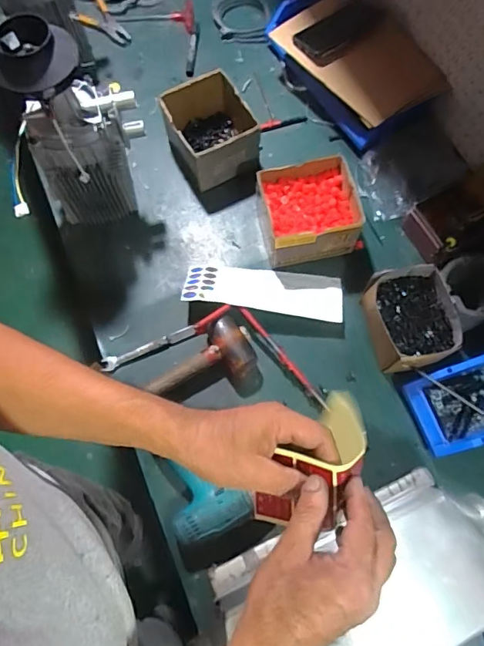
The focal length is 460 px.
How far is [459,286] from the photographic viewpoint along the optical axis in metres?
0.730

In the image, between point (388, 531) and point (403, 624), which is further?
point (403, 624)

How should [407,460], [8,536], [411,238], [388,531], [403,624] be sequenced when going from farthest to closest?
[411,238], [407,460], [403,624], [388,531], [8,536]

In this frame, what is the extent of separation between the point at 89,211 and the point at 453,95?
0.680 m

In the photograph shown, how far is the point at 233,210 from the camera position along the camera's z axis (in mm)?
842

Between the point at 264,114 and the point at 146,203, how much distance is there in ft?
0.982

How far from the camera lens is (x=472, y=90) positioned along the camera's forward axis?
783mm

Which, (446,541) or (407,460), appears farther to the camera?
(407,460)

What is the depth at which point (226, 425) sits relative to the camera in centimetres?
38.5

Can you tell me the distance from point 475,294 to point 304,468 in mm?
489

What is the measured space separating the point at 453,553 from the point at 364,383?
0.303 m

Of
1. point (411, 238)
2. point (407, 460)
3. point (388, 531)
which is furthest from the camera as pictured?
point (411, 238)

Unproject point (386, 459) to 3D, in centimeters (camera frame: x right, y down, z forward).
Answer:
(22.1, 20.8, 70.1)

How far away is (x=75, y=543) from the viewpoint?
33.8 centimetres

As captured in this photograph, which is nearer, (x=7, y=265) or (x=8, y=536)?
(x=8, y=536)

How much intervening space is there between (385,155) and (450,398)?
44.8 centimetres

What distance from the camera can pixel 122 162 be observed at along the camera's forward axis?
0.734 m

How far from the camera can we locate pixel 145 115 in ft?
3.068

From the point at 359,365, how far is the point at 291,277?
185mm

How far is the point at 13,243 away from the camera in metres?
1.690

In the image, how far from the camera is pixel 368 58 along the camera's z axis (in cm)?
83.9

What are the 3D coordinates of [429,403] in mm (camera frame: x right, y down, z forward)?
(297, 127, 724)

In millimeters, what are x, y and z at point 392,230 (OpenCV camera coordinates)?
(271, -166, 824)
